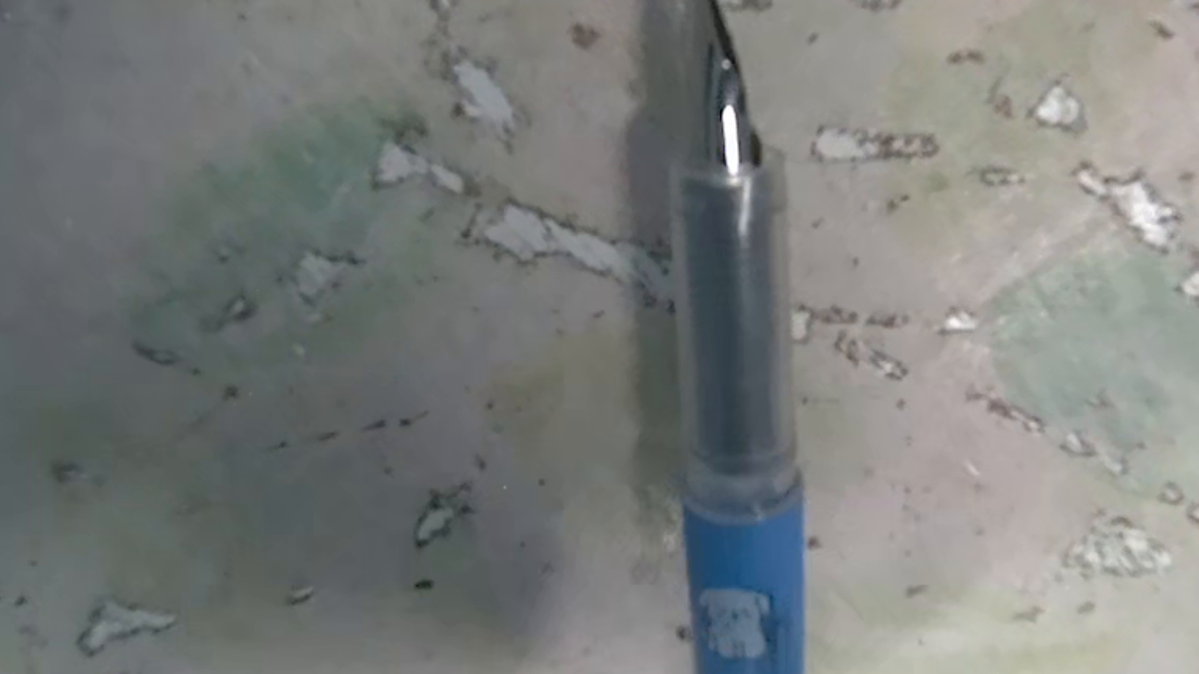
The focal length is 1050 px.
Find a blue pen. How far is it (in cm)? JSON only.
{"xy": [727, 190], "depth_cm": 8.9}
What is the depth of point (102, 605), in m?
0.115
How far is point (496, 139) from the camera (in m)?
0.096
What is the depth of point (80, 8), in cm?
9.1
